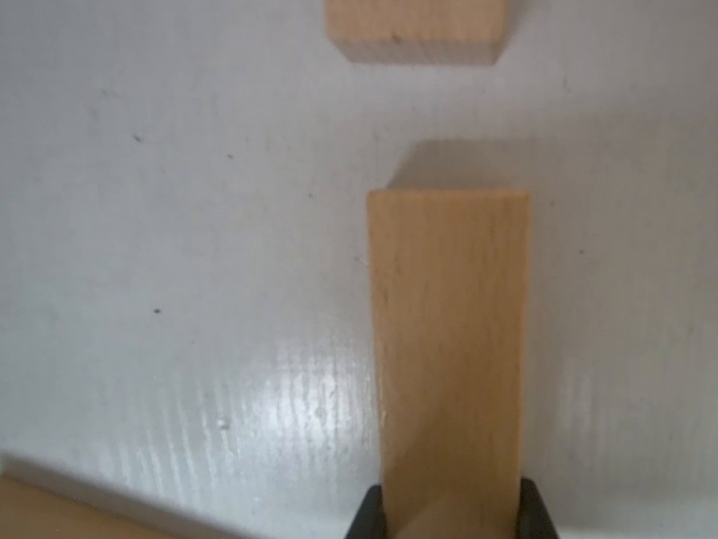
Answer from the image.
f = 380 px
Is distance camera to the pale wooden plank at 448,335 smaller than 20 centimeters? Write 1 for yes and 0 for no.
1
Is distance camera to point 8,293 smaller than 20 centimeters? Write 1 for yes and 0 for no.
1
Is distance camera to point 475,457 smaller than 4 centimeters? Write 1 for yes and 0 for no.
0
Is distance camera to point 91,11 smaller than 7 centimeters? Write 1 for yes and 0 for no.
0
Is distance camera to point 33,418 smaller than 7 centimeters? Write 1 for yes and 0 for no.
0
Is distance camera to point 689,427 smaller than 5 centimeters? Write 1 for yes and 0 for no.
0
